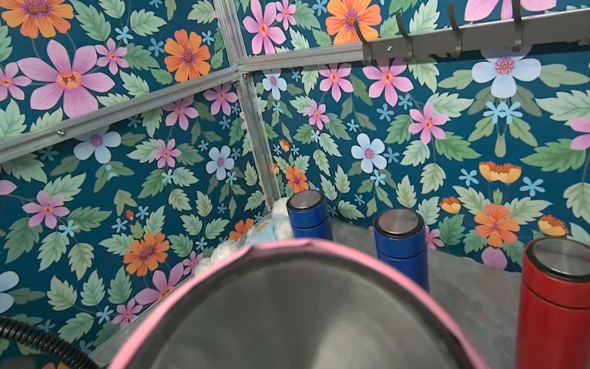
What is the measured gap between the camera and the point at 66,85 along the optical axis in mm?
563

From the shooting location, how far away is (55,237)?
60.1 centimetres

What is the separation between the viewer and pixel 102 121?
1.982 ft

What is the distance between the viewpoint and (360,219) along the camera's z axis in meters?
0.810

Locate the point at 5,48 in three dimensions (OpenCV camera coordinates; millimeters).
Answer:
(-473, -207, 494)

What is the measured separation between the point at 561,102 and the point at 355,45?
0.321m

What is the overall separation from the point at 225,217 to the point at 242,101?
0.992ft

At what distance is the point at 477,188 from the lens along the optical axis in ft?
1.919

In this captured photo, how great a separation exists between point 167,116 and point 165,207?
0.202 meters

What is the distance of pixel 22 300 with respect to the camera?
0.584 metres

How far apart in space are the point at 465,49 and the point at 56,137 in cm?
69.4

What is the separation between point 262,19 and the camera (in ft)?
2.364

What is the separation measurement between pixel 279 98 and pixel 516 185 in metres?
0.532

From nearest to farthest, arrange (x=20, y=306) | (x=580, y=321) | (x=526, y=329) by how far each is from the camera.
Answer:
(x=580, y=321), (x=526, y=329), (x=20, y=306)

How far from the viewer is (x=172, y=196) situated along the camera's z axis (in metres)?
0.766

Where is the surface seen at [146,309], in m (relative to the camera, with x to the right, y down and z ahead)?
(-0.349, 0.272, 0.755)

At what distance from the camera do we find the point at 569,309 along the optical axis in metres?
0.297

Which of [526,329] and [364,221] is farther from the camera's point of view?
[364,221]

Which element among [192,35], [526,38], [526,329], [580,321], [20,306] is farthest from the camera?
[192,35]

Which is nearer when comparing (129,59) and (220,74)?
(129,59)

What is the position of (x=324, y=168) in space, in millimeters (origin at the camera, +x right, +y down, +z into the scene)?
(77, -40, 817)

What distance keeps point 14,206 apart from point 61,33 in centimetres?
29.7
